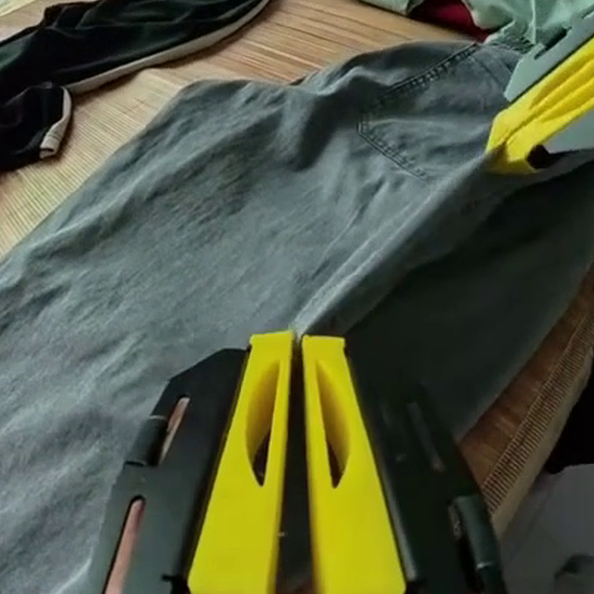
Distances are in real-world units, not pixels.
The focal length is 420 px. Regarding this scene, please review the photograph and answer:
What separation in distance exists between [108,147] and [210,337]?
28.2 centimetres

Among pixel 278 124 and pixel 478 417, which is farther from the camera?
pixel 278 124

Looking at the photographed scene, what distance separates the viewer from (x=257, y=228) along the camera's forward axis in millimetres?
309

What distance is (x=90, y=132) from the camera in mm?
426

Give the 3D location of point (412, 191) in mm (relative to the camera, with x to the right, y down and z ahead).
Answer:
(92, -86, 324)

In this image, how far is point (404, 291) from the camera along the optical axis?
10.63 inches

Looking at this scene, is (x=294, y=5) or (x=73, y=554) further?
(x=294, y=5)

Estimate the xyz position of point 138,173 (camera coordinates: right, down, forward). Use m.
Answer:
(-0.133, -0.106, 0.333)

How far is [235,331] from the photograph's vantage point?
0.255 metres

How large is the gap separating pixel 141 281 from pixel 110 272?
0.093ft

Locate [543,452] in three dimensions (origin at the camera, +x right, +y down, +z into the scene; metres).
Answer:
(0.158, 0.095, 0.227)

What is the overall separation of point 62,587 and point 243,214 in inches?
11.00

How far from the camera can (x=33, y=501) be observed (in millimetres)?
204

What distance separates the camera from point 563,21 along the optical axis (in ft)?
1.447

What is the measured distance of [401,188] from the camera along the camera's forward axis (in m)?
0.327

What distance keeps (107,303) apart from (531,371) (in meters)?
0.292

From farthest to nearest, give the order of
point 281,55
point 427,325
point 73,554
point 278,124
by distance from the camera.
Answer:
1. point 281,55
2. point 278,124
3. point 427,325
4. point 73,554

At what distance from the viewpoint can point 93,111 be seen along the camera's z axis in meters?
0.453

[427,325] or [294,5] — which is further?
[294,5]

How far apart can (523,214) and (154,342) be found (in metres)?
0.293

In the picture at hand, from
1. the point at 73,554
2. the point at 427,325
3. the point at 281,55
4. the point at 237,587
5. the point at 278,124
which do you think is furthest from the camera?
the point at 281,55

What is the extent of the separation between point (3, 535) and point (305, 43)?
2.129 ft

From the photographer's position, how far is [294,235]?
0.303 m
